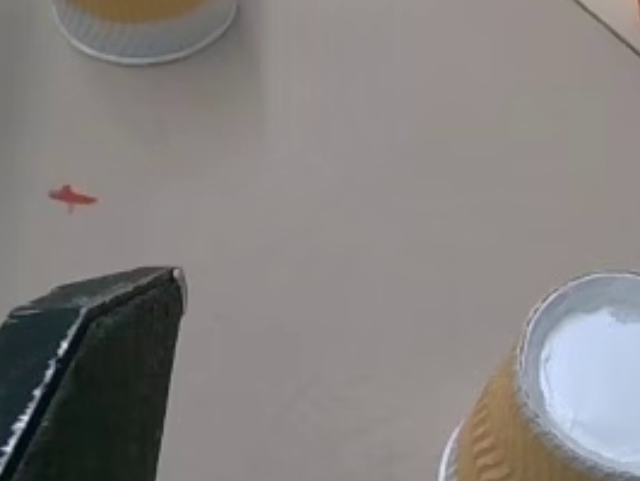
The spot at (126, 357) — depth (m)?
0.083
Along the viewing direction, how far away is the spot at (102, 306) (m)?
0.081
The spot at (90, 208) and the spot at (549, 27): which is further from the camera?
spot at (549, 27)
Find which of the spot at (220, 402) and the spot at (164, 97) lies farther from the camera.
spot at (164, 97)
